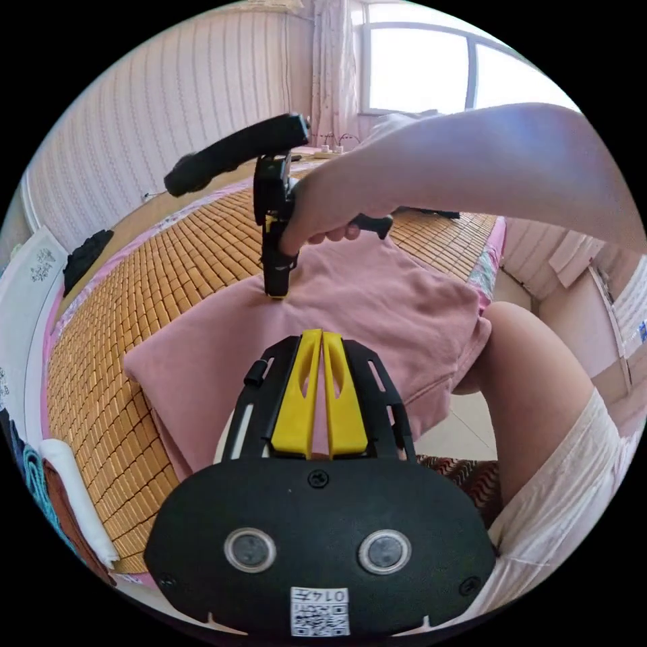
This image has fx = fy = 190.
Find the distance between pixel (416, 324) and the camera. Measure in centimeters. 24.0 centimeters
Find the distance between pixel (181, 257) and the camera. Measure in centimeters. 39.6 centimeters
Find the distance between pixel (414, 216) and the camera. Measure in centimeters. 48.8 centimeters
Find the distance between pixel (288, 464) and the camera. Measure in centimeters. 5.0 centimeters
Find the distance between pixel (399, 354) and the camera. Measure in centimeters. 22.5 centimeters
Find the distance between pixel (367, 296) and the camera. Measure in centimeters. 26.6 centimeters
Say whether pixel (303, 263) is located less than 50 centimeters from the camera that shot this. Yes
